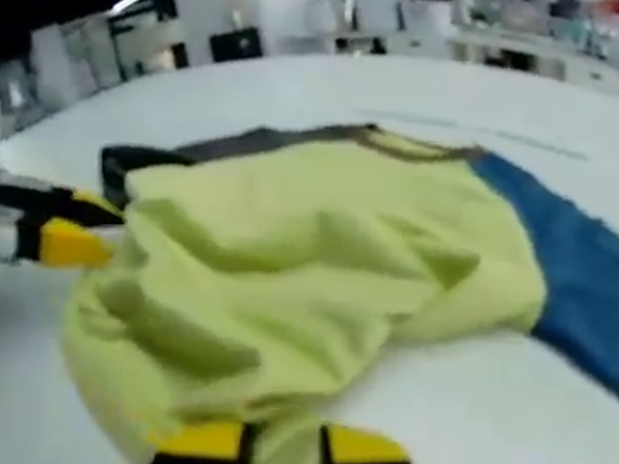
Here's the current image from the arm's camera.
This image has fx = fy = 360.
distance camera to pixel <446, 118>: 41.4cm
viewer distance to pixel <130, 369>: 14.7cm
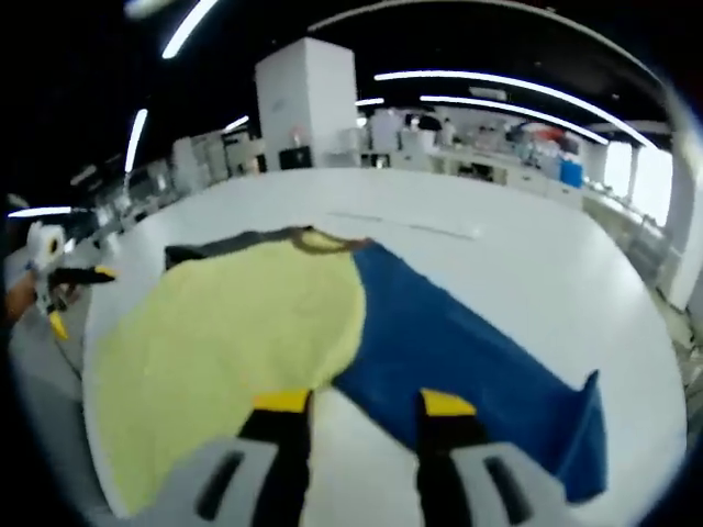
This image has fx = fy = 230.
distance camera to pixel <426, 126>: 301.2cm
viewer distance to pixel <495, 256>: 28.1cm
